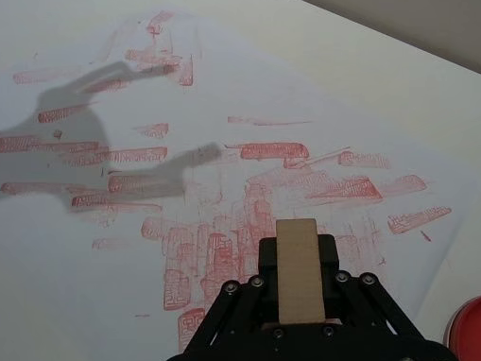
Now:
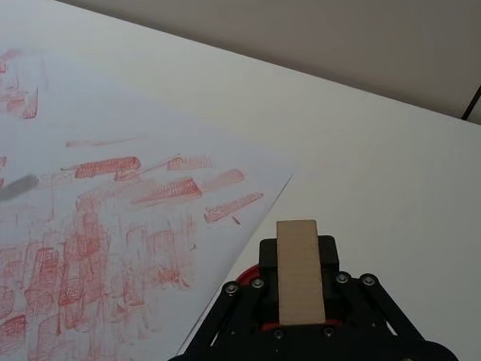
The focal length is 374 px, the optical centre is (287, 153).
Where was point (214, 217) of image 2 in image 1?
[401, 228]
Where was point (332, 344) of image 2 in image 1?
on the gripper
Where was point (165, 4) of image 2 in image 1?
out of view
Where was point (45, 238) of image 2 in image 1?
[216, 223]
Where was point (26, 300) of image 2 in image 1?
[204, 292]
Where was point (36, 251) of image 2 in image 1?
[208, 236]
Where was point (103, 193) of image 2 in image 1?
[273, 180]
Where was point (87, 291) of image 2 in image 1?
hidden
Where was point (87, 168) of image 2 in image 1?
[253, 150]
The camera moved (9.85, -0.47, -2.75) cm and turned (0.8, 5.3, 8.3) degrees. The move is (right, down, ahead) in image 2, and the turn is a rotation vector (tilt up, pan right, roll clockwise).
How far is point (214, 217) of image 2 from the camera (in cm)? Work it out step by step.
Match in image 1: (401, 228)
Lens distortion: small
Corrected for the turn = (401, 228) rotated by (-0.8, -5.3, -8.3) degrees = (374, 217)
Disparity in x = 374 - 214 = 160 px
Pixels from centre = 374 - 287 = 87 px
Depth = (focal length * move right - pixels from centre * move ahead) / disparity = (374 * 9.85 - 87 * (-2.75)) / 160 = (3683.9 - (-239.25)) / 160 = 3923.15 / 160 = 24.5 cm
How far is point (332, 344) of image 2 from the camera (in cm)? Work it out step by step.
Match in image 1: it moves with the camera, so can't triangulate
Depth by eye: about 11.0 cm
